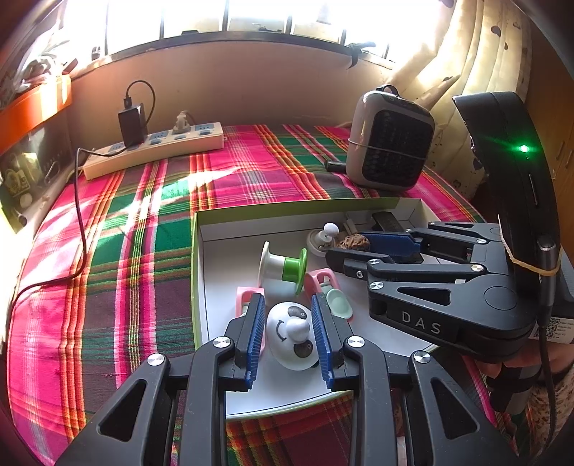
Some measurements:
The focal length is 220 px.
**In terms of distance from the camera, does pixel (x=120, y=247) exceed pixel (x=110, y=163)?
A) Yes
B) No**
B)

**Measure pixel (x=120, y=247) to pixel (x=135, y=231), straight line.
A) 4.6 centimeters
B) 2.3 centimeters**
B)

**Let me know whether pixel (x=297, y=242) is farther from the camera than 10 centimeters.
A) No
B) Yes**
B)

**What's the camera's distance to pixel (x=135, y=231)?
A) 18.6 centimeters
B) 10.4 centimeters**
A)

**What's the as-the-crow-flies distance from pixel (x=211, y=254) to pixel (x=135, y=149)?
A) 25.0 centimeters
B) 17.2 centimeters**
A)

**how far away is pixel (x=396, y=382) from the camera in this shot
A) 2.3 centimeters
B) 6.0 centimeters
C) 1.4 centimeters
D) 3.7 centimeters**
B)

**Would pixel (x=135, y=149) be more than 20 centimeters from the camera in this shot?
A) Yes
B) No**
A)

